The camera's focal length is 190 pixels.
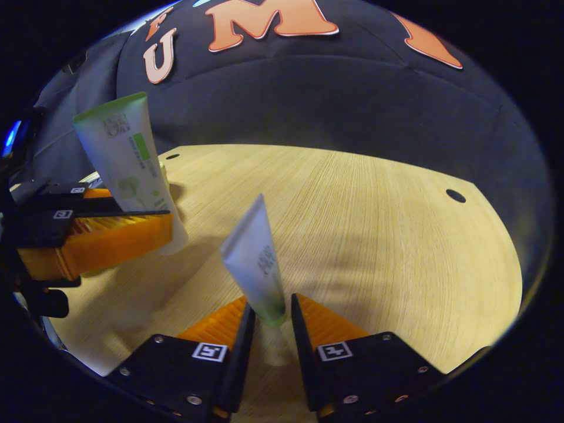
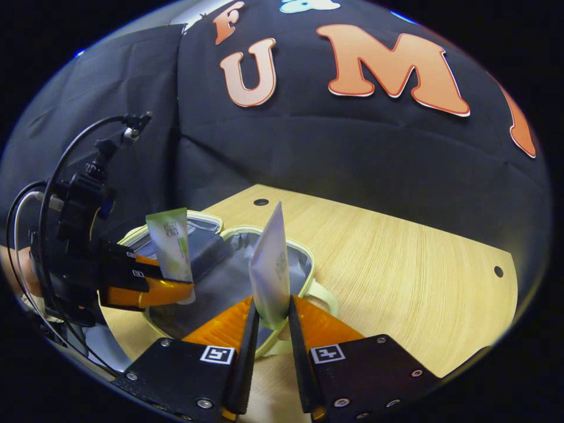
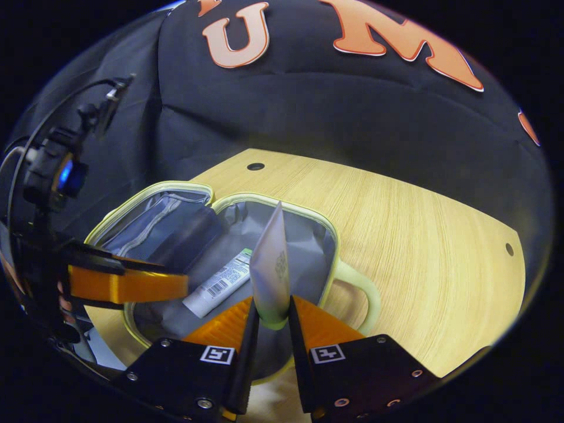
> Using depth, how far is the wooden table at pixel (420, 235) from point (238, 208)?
Around 14.3 inches.
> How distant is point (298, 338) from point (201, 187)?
My estimate is 13.0 inches.
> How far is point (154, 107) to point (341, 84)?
My estimate is 31.0 inches.
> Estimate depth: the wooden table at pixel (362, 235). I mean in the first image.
It's roughly 8.6 inches from the lens.
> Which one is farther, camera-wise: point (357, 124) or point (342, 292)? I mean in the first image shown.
Point (357, 124) is more distant.
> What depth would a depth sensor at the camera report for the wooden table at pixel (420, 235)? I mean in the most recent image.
It's about 11.9 inches away.
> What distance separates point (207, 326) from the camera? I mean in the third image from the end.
Point (207, 326) sits about 3.3 inches away.
